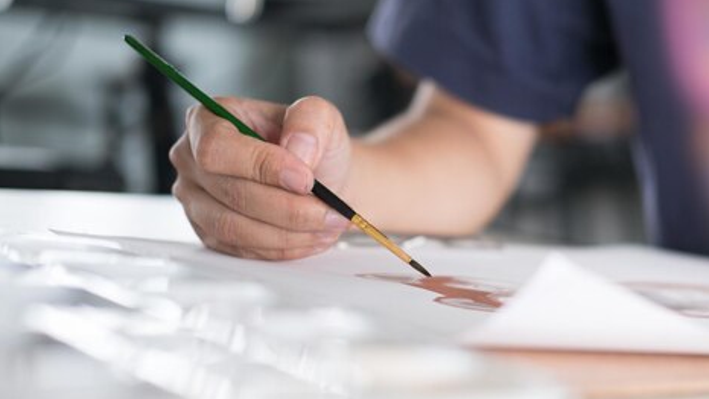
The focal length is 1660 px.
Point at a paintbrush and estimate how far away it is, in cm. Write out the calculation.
Position in the image: (251, 133)
Opposite edges: (123, 35), (428, 276)
Size in pixels = √((428 - 123)² + (276 - 35)²) = 389 px
Physical size ≈ 17.5 cm
Depth = focal length × physical size / size in pixels = 1660 × 17.5 / 389 = 74.7 cm
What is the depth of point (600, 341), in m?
0.56
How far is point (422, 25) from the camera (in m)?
1.11
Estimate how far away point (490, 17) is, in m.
1.09
